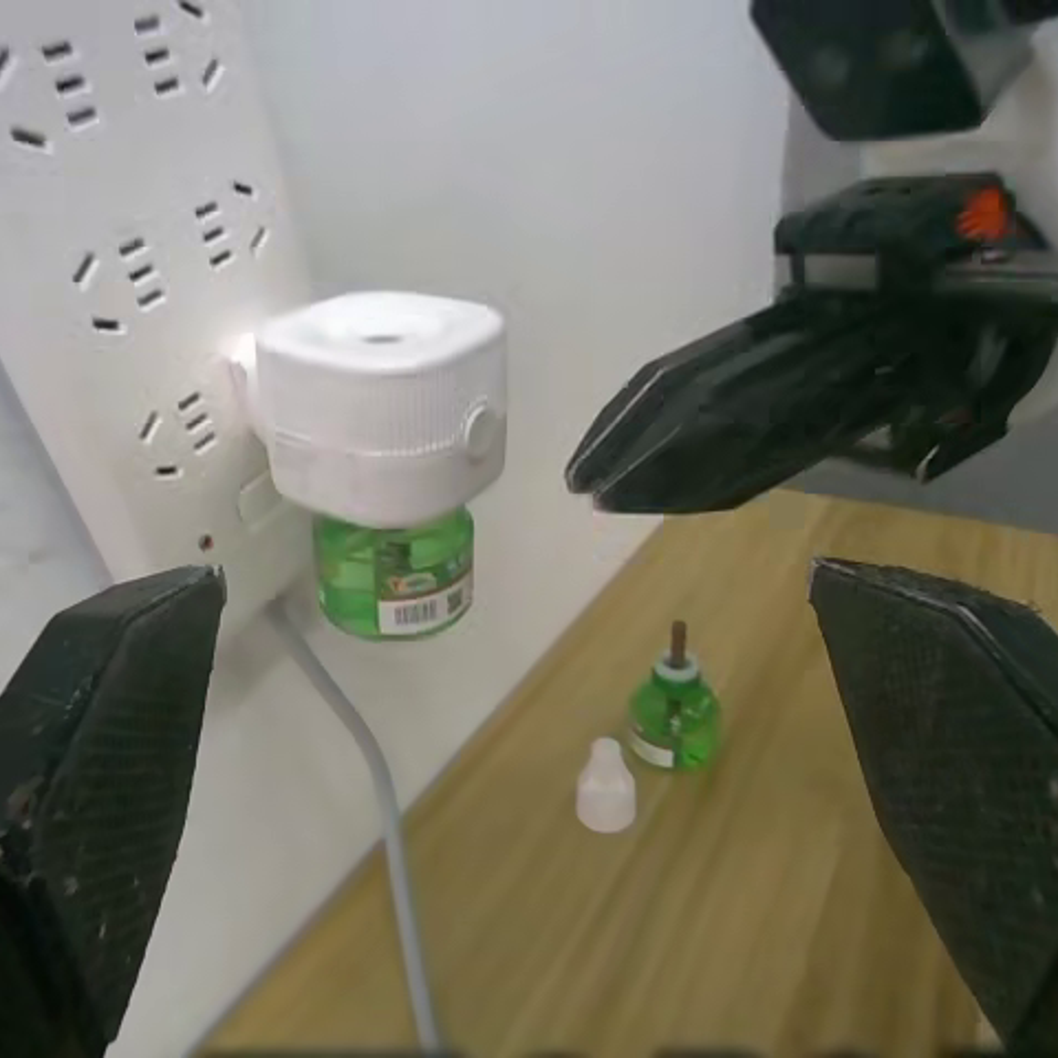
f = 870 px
### How wide must the gripper open to fit around the white cap located at column 607, row 799?
a) 2.5 centimetres
b) 4.3 centimetres
a

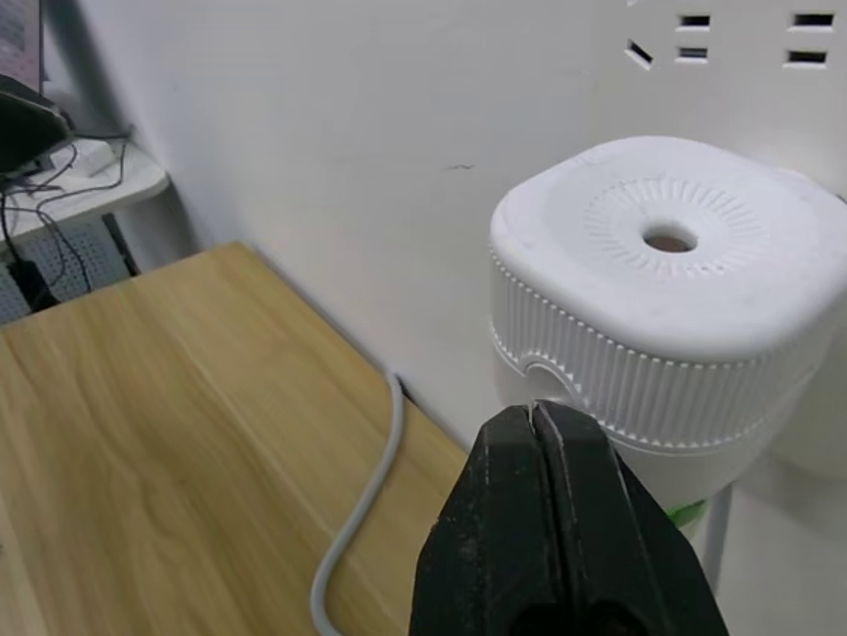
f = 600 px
### How wide must the gripper open to fit around the mosquito repellent heater?
a) 3.6 centimetres
b) 5.9 centimetres
b

